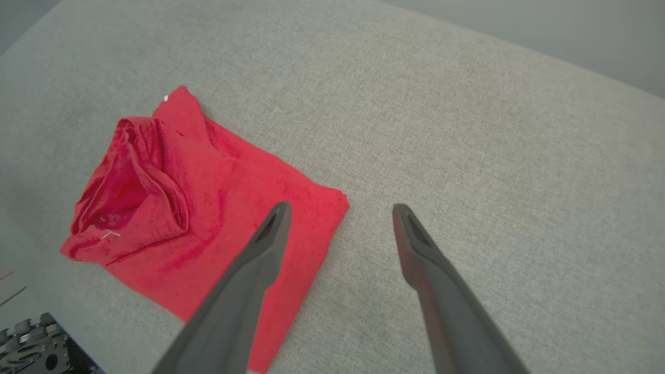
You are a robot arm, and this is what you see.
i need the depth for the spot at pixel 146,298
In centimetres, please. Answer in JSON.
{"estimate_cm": 22.0}

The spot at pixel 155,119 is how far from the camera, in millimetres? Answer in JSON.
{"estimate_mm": 228}

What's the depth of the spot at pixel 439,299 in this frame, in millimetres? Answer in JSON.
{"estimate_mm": 68}

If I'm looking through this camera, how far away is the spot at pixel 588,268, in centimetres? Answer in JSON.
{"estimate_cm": 18.7}

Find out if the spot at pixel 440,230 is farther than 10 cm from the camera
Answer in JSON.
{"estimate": true}

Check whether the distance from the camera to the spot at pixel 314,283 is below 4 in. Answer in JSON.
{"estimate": false}

